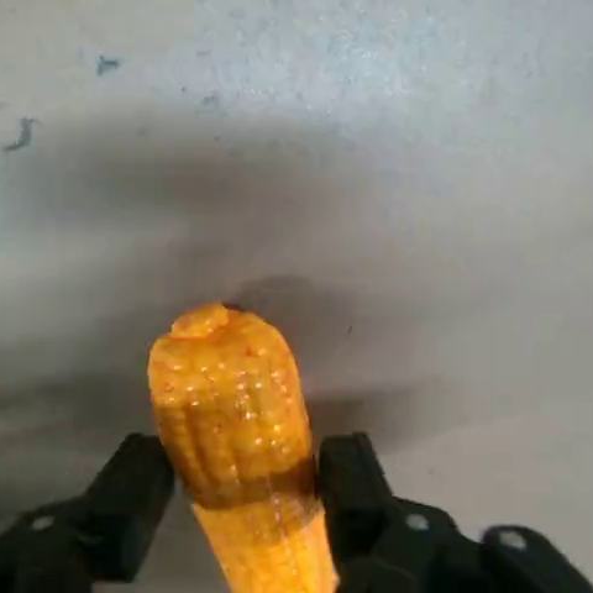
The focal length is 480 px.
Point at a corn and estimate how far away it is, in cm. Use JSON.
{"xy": [225, 382], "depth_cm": 12.1}
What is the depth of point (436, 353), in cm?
17.2
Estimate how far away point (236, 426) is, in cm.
12.3
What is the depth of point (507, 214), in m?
0.158
